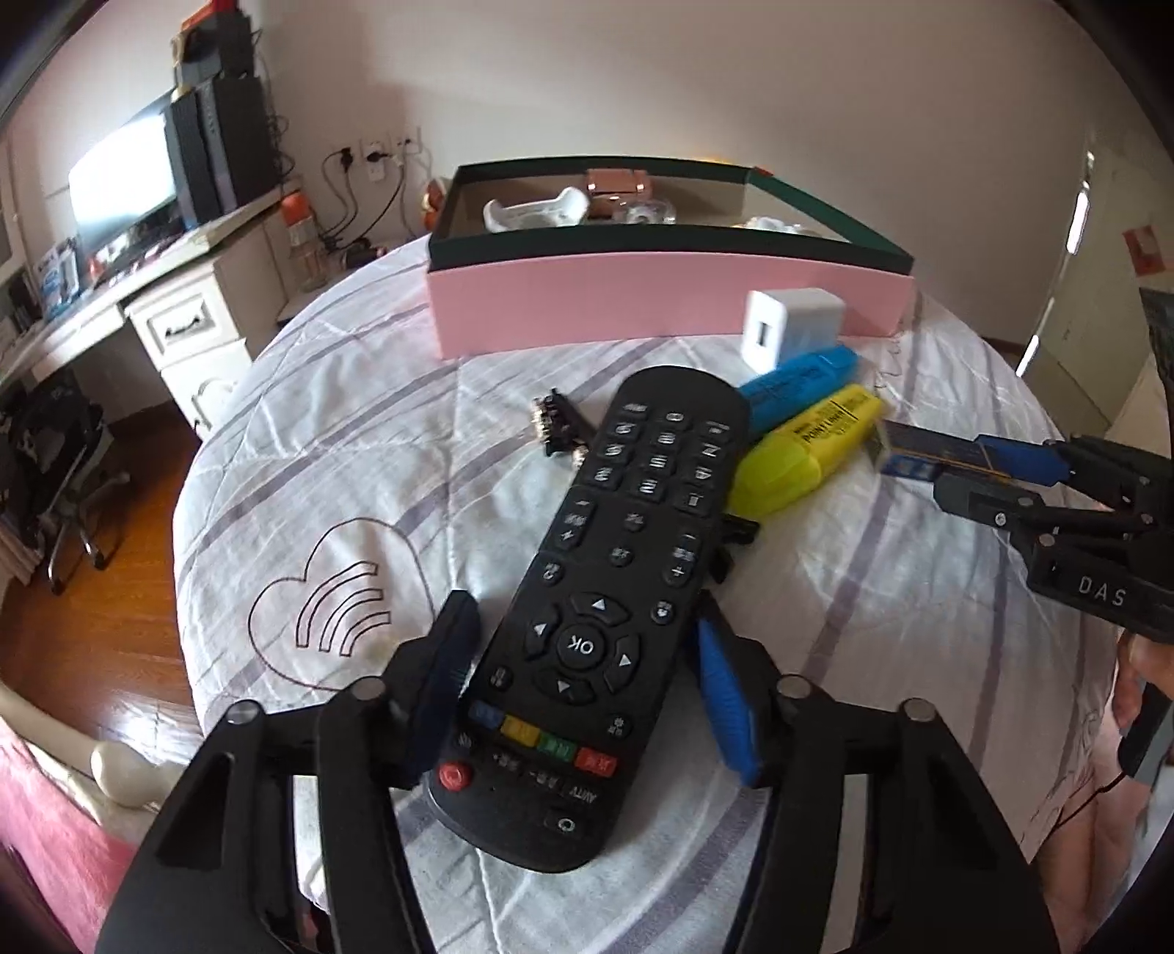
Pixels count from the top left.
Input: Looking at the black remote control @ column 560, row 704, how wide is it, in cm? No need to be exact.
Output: ~4 centimetres.
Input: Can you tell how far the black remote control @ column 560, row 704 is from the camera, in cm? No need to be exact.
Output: ~9 centimetres.
